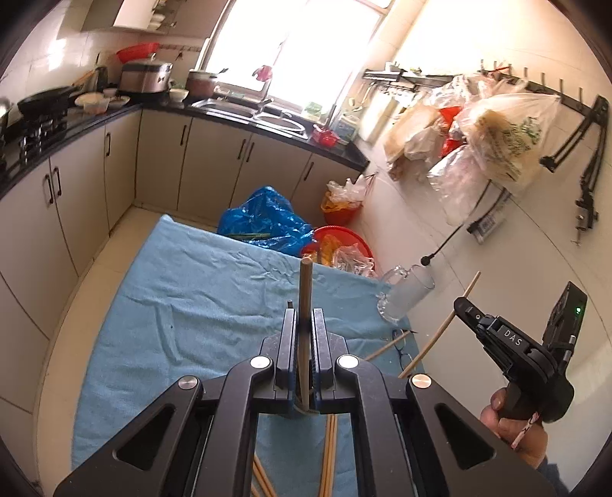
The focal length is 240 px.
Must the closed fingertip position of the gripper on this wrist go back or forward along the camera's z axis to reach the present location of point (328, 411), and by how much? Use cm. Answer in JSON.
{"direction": "back", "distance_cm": 6.5}

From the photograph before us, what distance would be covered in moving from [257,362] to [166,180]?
5.205ft

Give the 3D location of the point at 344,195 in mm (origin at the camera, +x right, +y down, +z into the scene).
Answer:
(214, -315, 1210)

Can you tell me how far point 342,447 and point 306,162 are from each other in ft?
4.394

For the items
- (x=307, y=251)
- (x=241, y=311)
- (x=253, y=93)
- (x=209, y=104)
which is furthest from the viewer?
(x=253, y=93)

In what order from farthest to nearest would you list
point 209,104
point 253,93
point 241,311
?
point 253,93 > point 209,104 > point 241,311

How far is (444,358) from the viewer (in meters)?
0.567

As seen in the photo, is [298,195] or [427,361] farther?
[298,195]

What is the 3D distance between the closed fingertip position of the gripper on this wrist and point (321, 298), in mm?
417

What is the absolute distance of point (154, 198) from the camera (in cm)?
136.5

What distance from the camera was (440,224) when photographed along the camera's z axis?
2.388 feet

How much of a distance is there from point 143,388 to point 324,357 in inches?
13.16

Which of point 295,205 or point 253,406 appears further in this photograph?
point 295,205

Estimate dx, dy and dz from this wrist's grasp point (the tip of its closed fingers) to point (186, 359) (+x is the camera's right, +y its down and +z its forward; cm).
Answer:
(-18.7, 13.2, 18.1)

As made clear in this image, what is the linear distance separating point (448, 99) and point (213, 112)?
118.3cm

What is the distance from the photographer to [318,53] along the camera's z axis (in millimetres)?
1294

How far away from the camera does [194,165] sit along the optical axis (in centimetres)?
124.8

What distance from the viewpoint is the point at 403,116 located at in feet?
3.004

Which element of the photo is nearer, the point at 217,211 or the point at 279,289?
the point at 279,289

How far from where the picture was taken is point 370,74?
1247 millimetres

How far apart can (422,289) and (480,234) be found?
0.285 m

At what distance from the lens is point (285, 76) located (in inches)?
55.63

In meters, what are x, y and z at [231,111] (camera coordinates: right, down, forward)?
(-0.457, -0.904, 1.228)

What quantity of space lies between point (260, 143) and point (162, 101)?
2.331 ft

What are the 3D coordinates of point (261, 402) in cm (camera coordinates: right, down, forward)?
(-1.4, 4.7, 6.4)

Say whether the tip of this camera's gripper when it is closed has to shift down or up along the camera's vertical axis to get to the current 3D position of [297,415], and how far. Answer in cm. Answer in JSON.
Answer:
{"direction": "down", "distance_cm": 22.2}

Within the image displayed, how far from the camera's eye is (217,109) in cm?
116.0
